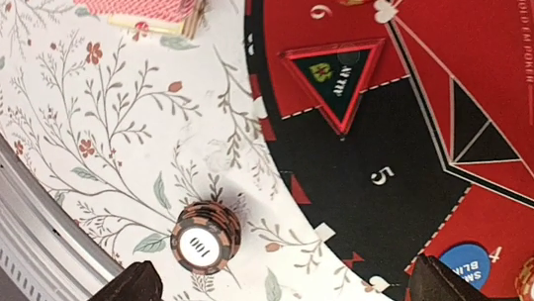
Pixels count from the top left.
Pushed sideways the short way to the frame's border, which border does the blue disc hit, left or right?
right

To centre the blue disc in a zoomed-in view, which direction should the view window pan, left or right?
right

